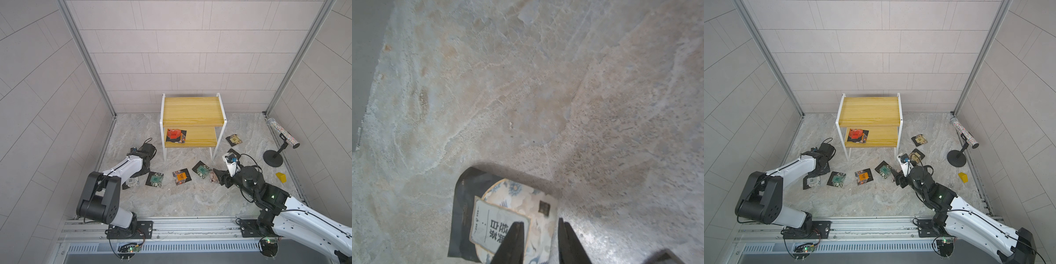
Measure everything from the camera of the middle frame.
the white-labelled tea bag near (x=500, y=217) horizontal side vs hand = left
